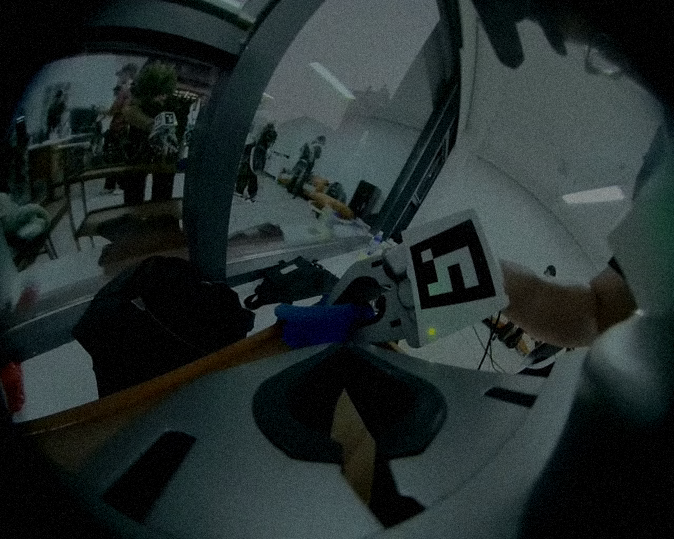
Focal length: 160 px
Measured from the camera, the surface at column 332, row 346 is 3.8 inches away.
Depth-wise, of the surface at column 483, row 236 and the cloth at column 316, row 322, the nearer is the surface at column 483, row 236.
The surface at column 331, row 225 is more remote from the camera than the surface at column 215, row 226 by 40.5 inches.
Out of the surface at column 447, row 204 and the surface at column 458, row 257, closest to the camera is the surface at column 458, row 257.
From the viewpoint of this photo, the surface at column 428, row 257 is 4.2 inches away.
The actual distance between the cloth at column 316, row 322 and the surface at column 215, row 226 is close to 13.2 inches.
